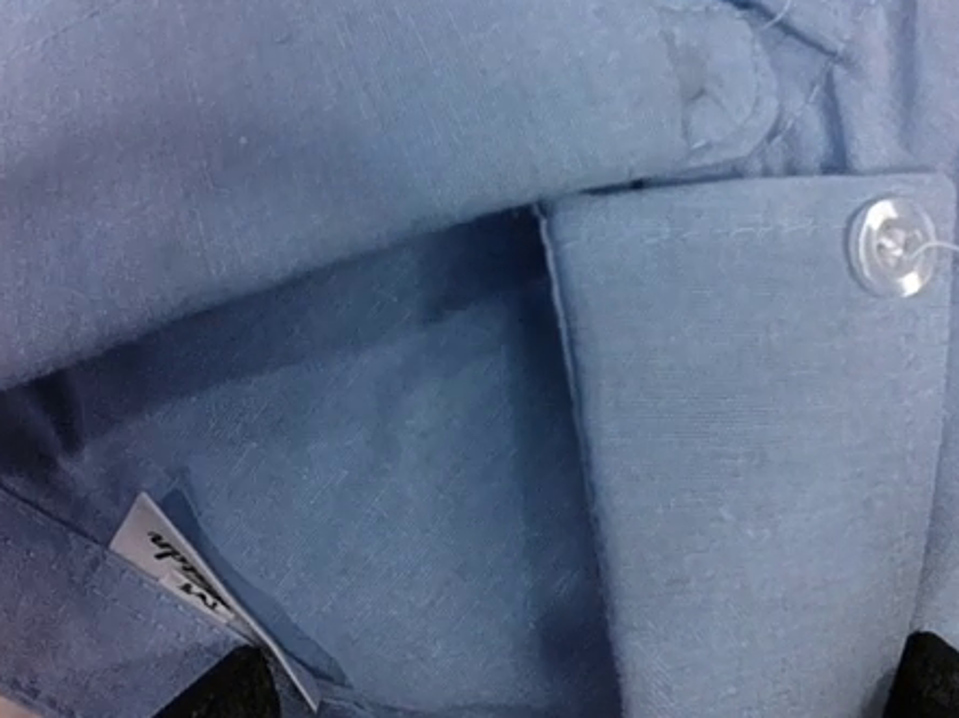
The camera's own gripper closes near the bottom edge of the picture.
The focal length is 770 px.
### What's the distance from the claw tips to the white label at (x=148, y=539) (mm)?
61

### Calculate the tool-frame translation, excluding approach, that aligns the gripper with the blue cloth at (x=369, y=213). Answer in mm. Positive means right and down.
(-21, -64)

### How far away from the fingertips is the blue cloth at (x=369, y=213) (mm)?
67

